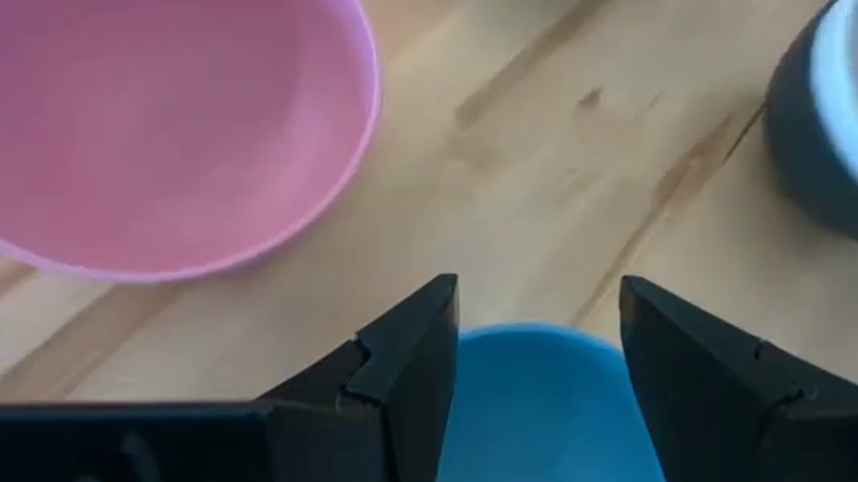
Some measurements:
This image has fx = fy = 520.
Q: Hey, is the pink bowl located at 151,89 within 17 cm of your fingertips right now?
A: no
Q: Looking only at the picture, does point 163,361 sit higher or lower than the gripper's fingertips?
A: lower
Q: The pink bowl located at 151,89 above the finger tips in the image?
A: yes
